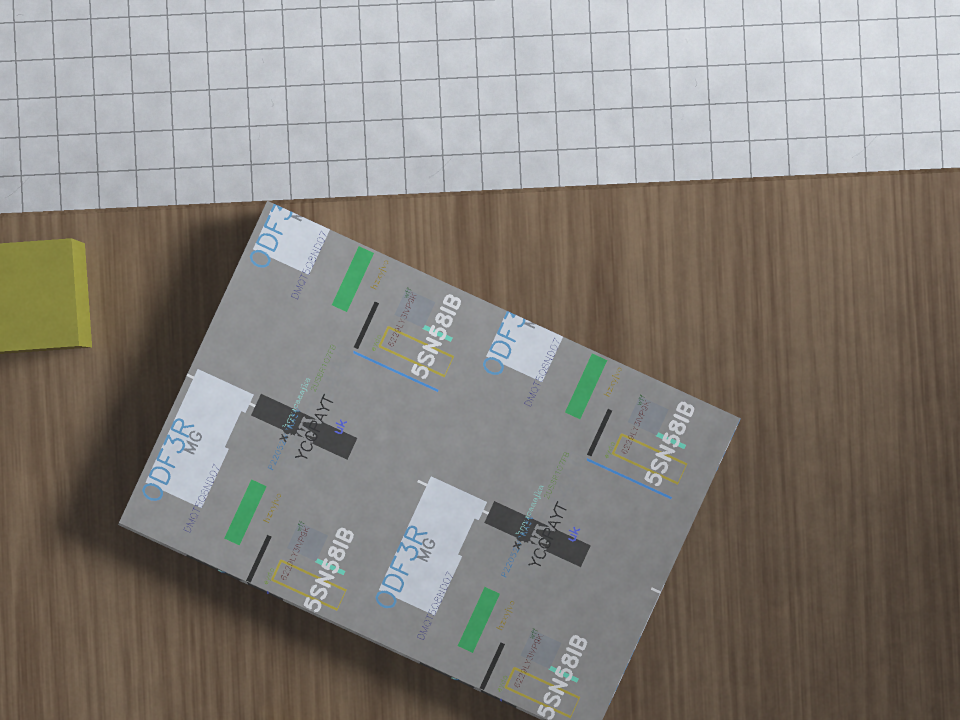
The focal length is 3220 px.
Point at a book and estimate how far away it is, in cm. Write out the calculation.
Location: (428, 470)
Edge pixels: (193, 363), (665, 580)
Size in pixels = √((665 − 193)² + (580 − 363)²) = 519 px
Real size ≈ 20.4 cm
Distance = focal length × real size / size in pixels = 3220 × 20.4 / 519 = 126.6 cm
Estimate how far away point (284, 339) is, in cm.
126.4
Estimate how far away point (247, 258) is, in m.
1.264
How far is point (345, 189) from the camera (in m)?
1.933
